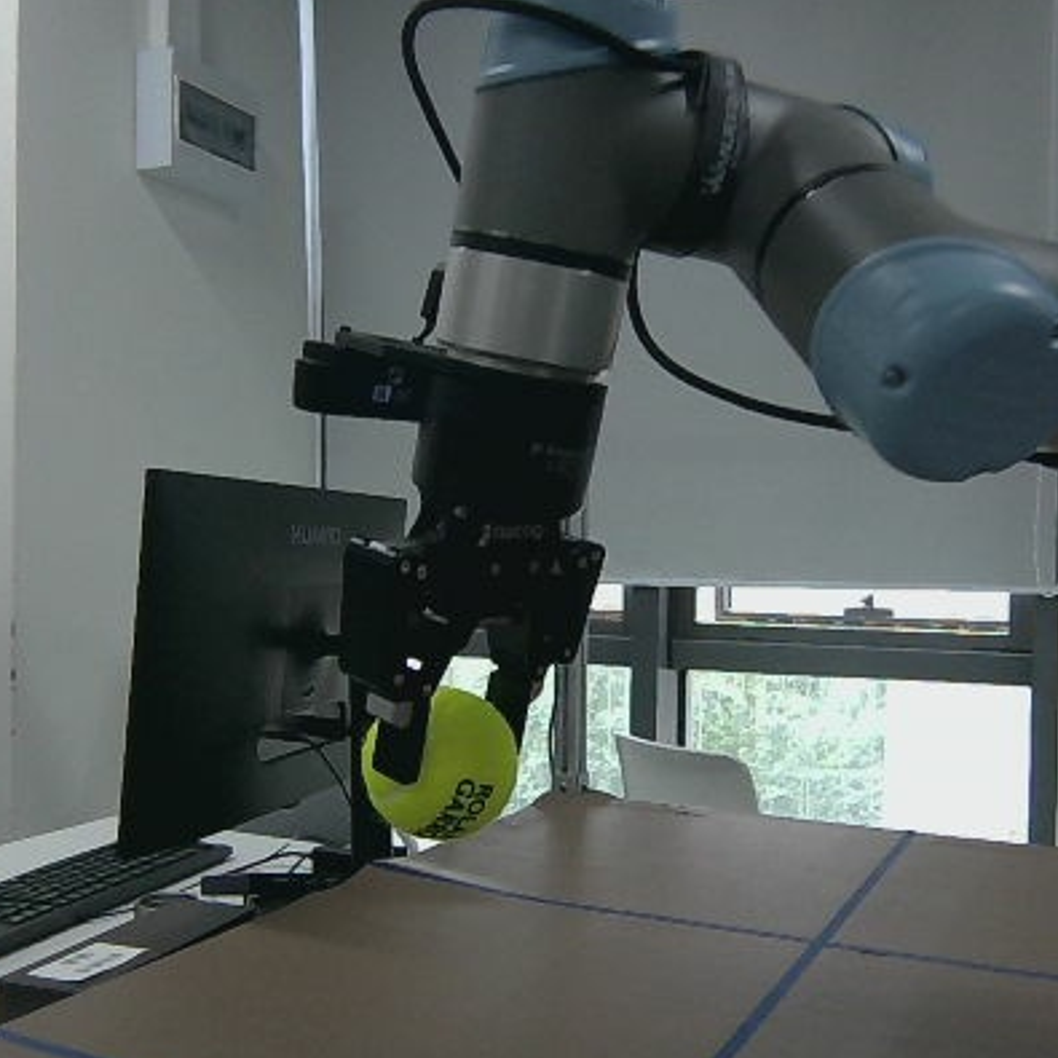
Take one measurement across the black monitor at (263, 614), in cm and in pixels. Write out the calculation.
Real size ~ 31.8 cm
Edge pixels: (244, 826), (275, 484)
Size in the image = sqrt((275 - 244)**2 + (826 - 484)**2) = 343 px
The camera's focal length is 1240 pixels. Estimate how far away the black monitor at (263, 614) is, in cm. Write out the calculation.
Depth = focal length * real size / size in the image = 1240 * 31.8 / 343 = 115.0 cm
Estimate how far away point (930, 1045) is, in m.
0.73
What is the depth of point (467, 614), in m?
0.51
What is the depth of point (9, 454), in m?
2.21
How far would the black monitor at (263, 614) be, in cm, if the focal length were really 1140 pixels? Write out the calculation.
Depth = focal length * real size / size in the image = 1140 * 31.8 / 343 = 105.7 cm
